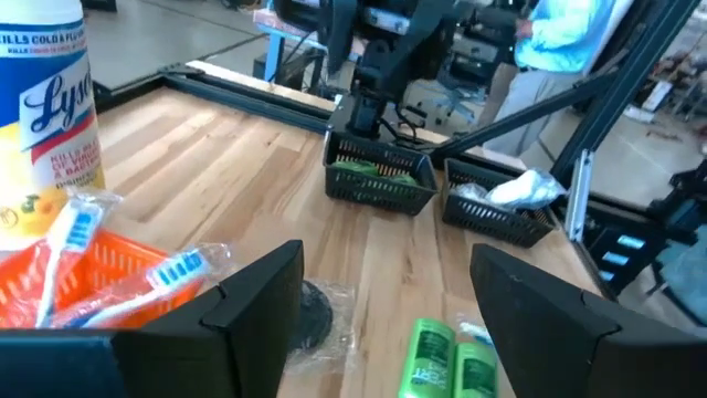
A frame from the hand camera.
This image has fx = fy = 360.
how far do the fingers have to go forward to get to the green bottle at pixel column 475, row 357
5.5 inches
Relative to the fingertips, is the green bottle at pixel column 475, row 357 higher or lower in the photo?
Lower
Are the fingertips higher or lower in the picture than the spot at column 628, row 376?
Higher
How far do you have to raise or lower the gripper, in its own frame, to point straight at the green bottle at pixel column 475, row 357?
Down: 6.7 inches
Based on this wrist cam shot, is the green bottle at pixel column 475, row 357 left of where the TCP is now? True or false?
False
